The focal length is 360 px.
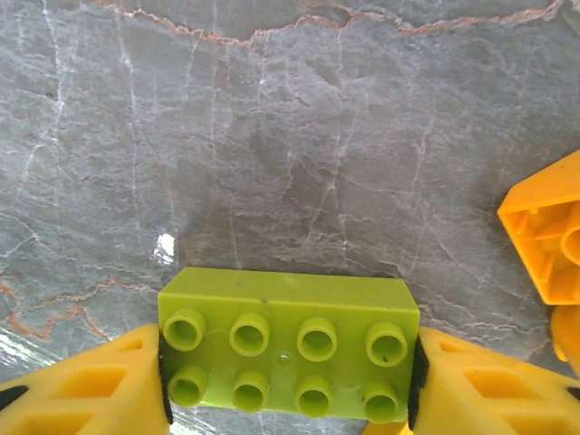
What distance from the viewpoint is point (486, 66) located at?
0.09 metres

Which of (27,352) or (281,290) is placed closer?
(281,290)

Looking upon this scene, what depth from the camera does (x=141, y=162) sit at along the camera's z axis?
0.10 meters

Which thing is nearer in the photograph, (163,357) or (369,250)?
(163,357)

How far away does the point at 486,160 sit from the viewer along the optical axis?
0.320 ft

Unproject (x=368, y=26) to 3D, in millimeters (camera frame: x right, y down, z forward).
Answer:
(19, -49, 91)

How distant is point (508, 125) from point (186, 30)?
0.09 m

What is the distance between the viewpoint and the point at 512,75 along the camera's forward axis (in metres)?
0.09

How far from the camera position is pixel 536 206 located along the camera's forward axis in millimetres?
84

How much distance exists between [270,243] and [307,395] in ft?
0.14

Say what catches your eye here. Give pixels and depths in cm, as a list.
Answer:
- lime green eight-stud brick [287,335]: 8.5 cm

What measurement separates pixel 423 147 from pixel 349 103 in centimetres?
2.4

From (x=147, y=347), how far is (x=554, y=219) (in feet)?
0.35

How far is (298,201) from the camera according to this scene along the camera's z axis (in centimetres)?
10.1

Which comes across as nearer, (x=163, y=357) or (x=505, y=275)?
(x=163, y=357)

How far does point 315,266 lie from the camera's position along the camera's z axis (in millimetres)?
105

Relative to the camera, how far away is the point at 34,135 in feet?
0.32

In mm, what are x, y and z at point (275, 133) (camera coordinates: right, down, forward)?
(-5, -22, 97)
